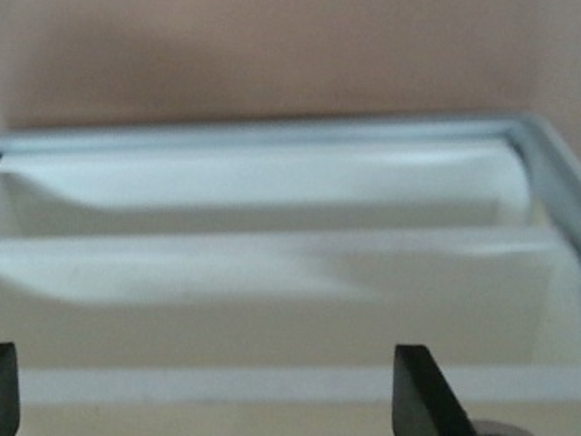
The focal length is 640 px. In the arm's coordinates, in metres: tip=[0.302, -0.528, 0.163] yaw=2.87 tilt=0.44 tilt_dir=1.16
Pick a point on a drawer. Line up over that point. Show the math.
Drawer: at (241, 389)
Spot straight below the gripper: (244, 90)
Offset right in the image ≈ 0.008 m
Offset up in the image ≈ -0.018 m
Image right, in the arm's axes = (cos(yaw), sin(yaw)) = (cos(2.87), sin(2.87)) = (-0.963, 0.268)
Image up, in the arm's axes = (-sin(yaw), cos(yaw)) = (-0.268, -0.963)
Move = offset right · image right + offset up · image up = 0.008 · (-0.963, 0.268) + (-0.018) · (-0.268, -0.963) = (-0.003, 0.019) m
Goal = tip + move = (0.302, -0.528) + (-0.003, 0.019) = (0.299, -0.509) m
Length of the move = √((-0.003)² + 0.019²) = 0.019 m
Lined up already (within 0.02 m)? 0.019 < 0.02, so yes
